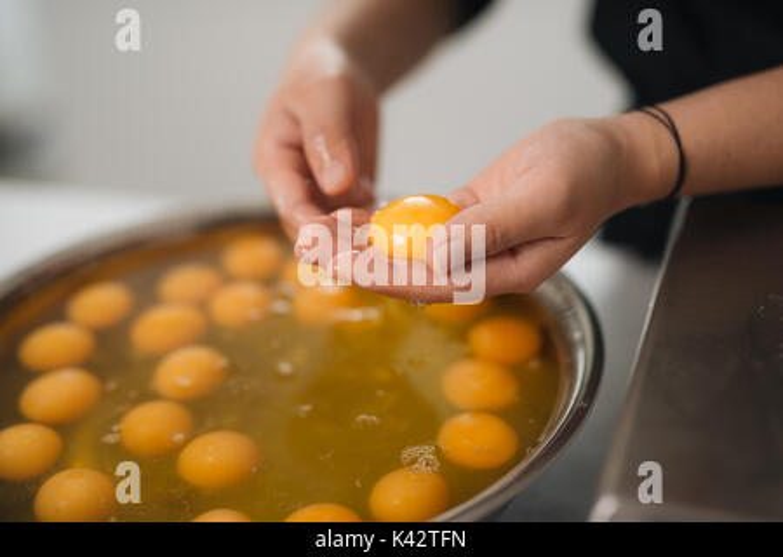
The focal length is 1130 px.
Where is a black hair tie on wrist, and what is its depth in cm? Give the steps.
Pixel: (675, 136)
Opposite edges: (656, 105), (679, 192)
Size in the image = √((679 - 656)² + (192 - 105)²) = 90 px
True size ≈ 4.7 cm
Distance = focal length · true size / size in the image = 1130 · 4.7 / 90 = 59.0 cm
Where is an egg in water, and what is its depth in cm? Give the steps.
Pixel: (60, 395)
Opposite edges: (20, 408), (101, 385)
Size in the image = √((101 - 20)² + (408 - 385)²) = 84 px
True size ≈ 4.6 cm
Distance = focal length · true size / size in the image = 1130 · 4.6 / 84 = 61.9 cm
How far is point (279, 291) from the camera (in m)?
0.702
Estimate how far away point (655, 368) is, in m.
0.503
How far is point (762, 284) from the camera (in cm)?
54.9
